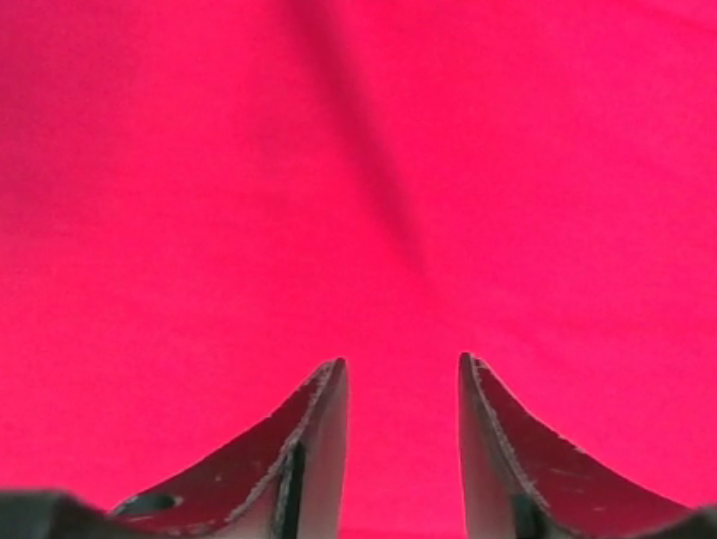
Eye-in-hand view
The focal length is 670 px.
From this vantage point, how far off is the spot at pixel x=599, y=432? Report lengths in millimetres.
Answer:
301
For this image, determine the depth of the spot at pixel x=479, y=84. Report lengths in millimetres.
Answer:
253
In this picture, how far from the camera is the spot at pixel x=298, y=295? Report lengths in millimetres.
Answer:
258
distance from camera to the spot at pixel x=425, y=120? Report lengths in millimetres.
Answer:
252
